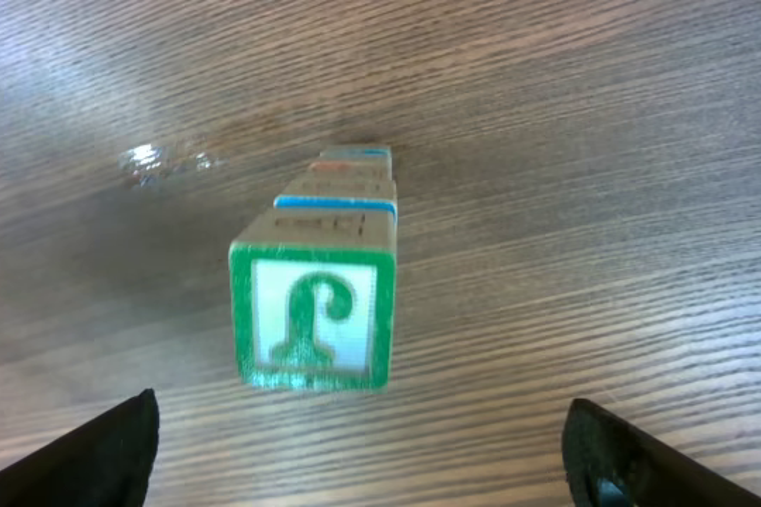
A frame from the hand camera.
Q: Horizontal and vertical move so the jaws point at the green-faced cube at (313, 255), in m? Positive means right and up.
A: [-0.008, 0.037]
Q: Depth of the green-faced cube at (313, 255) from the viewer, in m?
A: 0.080
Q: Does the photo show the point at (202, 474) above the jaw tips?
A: no
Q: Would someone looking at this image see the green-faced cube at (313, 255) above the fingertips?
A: yes
